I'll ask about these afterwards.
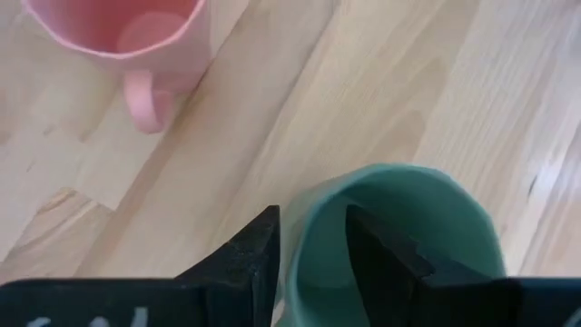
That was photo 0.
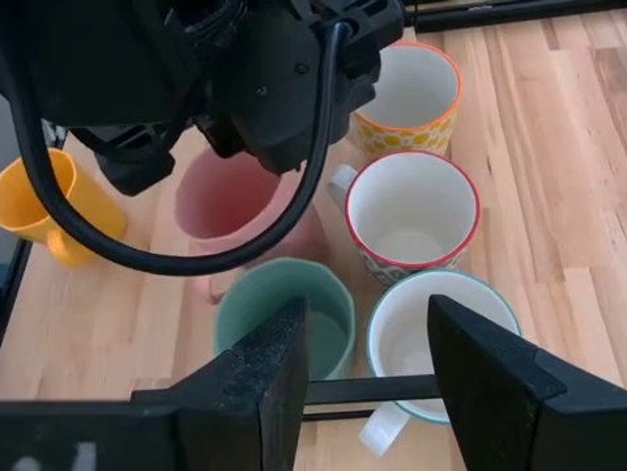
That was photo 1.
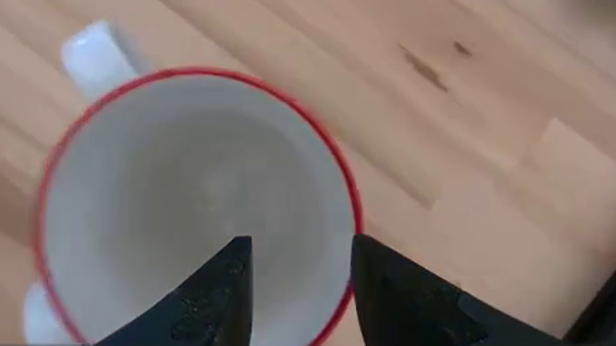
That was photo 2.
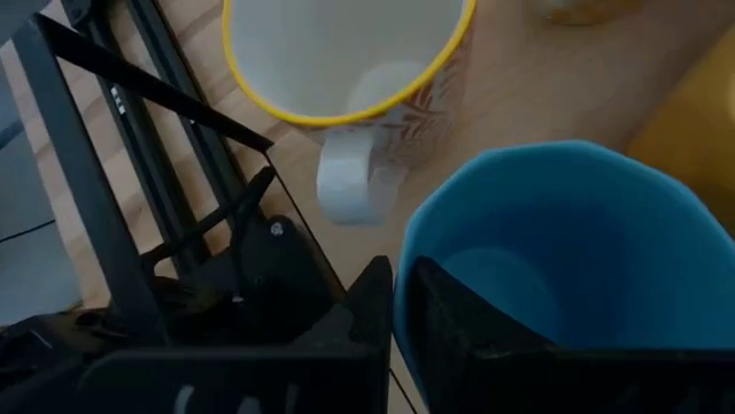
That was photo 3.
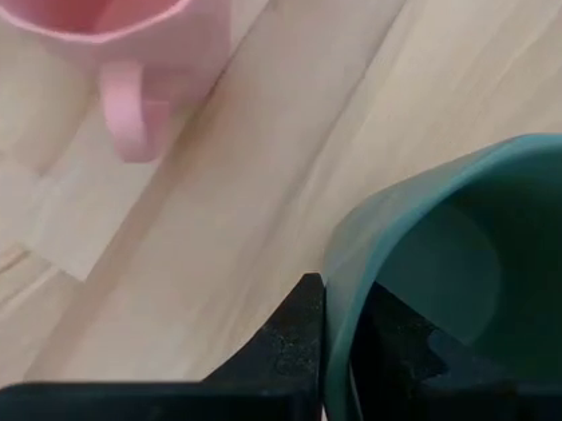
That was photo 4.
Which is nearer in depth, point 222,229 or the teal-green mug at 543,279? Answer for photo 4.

the teal-green mug at 543,279

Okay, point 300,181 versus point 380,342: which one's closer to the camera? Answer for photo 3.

point 380,342

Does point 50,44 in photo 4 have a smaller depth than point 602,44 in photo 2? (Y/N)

Y

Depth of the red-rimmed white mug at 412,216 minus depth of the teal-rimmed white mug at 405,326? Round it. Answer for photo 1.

10 centimeters

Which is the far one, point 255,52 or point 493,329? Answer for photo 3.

point 255,52

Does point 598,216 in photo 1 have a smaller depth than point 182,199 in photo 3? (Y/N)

N

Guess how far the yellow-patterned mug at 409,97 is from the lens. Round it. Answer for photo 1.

34 centimeters

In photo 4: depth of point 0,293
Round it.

22 centimeters

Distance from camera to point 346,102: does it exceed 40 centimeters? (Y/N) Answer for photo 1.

N

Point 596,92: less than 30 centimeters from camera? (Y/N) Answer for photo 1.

N

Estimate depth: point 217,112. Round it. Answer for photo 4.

23 centimeters

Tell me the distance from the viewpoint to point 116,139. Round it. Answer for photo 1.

21 centimeters

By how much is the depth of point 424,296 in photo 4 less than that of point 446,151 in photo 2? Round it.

6 centimeters

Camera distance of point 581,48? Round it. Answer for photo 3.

20 centimeters

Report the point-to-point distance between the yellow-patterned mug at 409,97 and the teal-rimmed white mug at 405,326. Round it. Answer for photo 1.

20 centimeters

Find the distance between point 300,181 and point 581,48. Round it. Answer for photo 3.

17 centimeters

